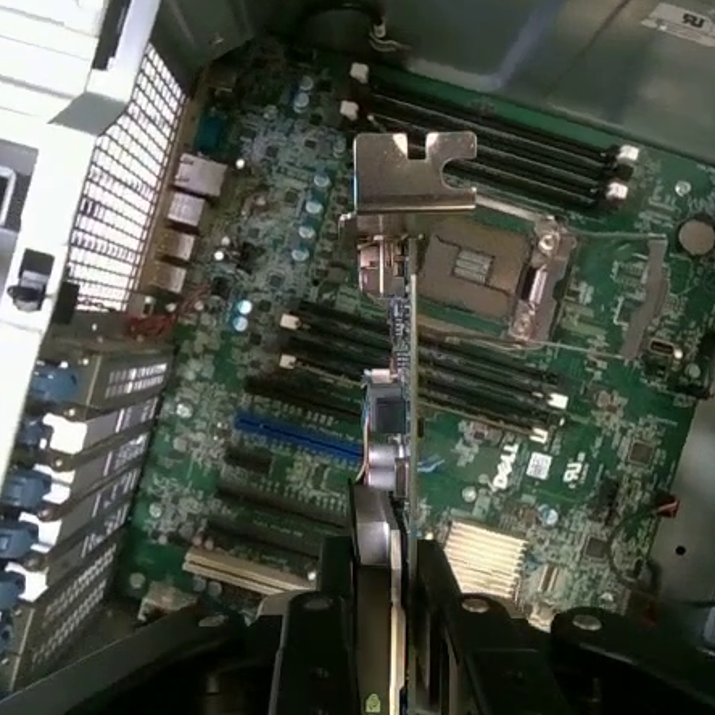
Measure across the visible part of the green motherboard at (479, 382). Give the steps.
Real size ~ 28.8 cm
Edges: (177, 313), (688, 431)
Size in the image = sqrt((688 - 177)**2 + (431 - 313)**2) = 524 px
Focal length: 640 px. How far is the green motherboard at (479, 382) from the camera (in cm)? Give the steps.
Depth = focal length * real size / size in the image = 640 * 28.8 / 524 = 35.2 cm
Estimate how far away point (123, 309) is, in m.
0.303
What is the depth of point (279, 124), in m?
0.344
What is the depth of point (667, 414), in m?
0.345
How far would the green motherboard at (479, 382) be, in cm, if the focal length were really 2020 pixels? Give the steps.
Depth = focal length * real size / size in the image = 2020 * 28.8 / 524 = 111.0 cm
